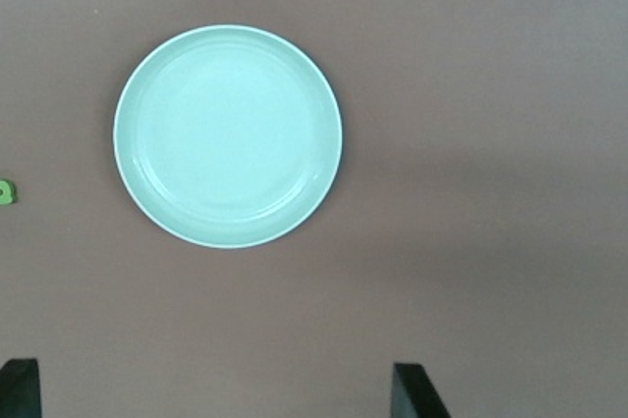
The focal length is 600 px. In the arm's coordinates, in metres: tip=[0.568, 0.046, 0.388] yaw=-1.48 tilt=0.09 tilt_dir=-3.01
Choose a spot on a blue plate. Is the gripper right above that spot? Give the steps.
Blue plate: at (228, 133)
Going straight down, the gripper lands at: (242, 137)
Gap right in the image ≈ -0.013 m
Gap up in the image ≈ 0.003 m
Image right, in the arm's axes = (cos(yaw), sin(yaw)) = (cos(-1.48), sin(-1.48)) = (0.091, -0.996)
Image up, in the arm's axes = (-sin(yaw), cos(yaw)) = (0.996, 0.091)
Move = gap right * image right + gap up * image up = -0.013 * (0.091, -0.996) + 0.003 * (0.996, 0.091) = (0.002, 0.013) m
New position = tip + move = (0.568, 0.046) + (0.002, 0.013) = (0.570, 0.059) m
Length of the move = sqrt(0.002^2 + 0.013^2) = 0.013 m
Lined up (within 0.02 m)? 0.013 < 0.02, so yes
